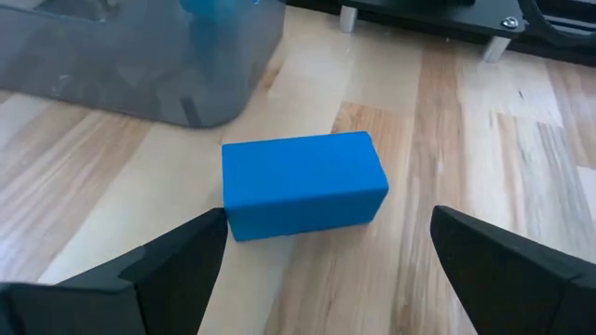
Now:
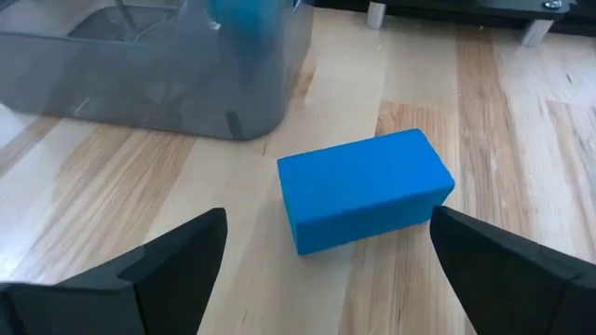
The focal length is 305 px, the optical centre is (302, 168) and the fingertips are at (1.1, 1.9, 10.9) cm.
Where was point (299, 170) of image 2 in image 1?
[242, 157]
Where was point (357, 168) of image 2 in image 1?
[299, 160]
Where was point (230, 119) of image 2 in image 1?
[186, 105]
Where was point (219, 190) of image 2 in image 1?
[171, 174]
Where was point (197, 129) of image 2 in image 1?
[157, 114]
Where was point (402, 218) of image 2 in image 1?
[341, 215]
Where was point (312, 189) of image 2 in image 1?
[252, 176]
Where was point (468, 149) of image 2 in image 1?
[419, 153]
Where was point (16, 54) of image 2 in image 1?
out of view
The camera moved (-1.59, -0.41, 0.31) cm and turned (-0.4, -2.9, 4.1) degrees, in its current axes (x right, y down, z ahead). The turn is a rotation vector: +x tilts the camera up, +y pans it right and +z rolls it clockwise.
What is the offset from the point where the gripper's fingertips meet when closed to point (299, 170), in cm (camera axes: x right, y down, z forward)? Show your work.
In image 1: (242, 157)
Lens distortion: small
With the camera's turn undone = (242, 157) rotated by (0.4, 2.9, -4.1) degrees = (257, 159)
Shift in x = 257 - 299 = -42 px
Pixels from centre = 257 - 302 = -45 px
Depth = (focal length * move right - pixels from centre * move ahead) / shift = (305 * (-1.59) - (-45) * 0.31) / (-42) = (-484.95 - (-13.95)) / (-42) = -471 / (-42) = 11.2 cm
Right of the camera = (x - centre x) * depth / focal length = (299 - 302) * 11.2 / 305 = -0.1 cm
Down from the camera = (y - centre y) * depth / focal length = (170 - 168) * 11.2 / 305 = 0.1 cm
From the fingertips = (right, down, depth) - fingertips = (-0.1, 0.1, 11.2) - (1.1, 1.9, 10.9) = (-1.2, -1.8, 0.3) cm
Between the fingers? maybe
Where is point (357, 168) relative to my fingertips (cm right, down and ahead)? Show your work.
In image 1: (299, 160)
Lens distortion: small
With the camera's turn undone = (299, 160) rotated by (0.4, 2.9, -4.1) degrees = (314, 158)
Shift in x = 314 - 357 = -43 px
Pixels from centre = 314 - 302 = 12 px
Depth = (focal length * move right - pixels from centre * move ahead) / shift = (305 * (-1.59) - 12 * 0.31) / (-43) = (-484.95 - 3.72) / (-43) = -488.67 / (-43) = 11.4 cm
Right of the camera = (x - centre x) * depth / focal length = (357 - 302) * 11.4 / 305 = 2.1 cm
Down from the camera = (y - centre y) * depth / focal length = (168 - 168) * 11.4 / 305 = 0.0 cm
From the fingertips = (right, down, depth) - fingertips = (2.1, 0.0, 11.4) - (1.1, 1.9, 10.9) = (1.0, -1.9, 0.5) cm
Between the fingers? maybe
